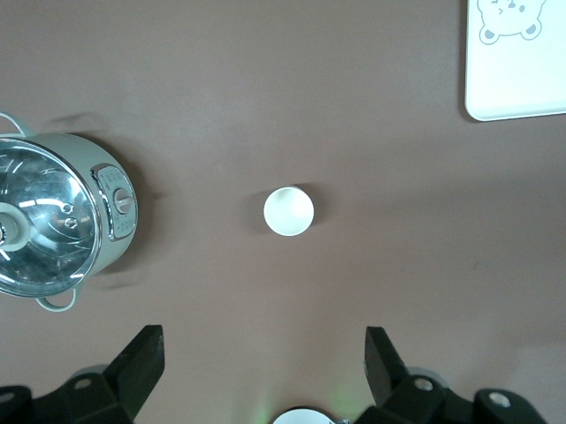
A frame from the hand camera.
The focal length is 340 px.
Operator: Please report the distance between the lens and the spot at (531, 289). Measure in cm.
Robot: 63.2 centimeters.
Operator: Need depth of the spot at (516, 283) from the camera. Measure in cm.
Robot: 63.0 centimeters.
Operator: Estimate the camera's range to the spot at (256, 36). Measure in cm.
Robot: 54.8 centimeters.
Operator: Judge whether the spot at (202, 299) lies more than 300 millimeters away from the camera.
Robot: Yes.
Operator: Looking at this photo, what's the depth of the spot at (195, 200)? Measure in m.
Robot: 0.617 meters.
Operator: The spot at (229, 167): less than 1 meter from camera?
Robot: Yes.
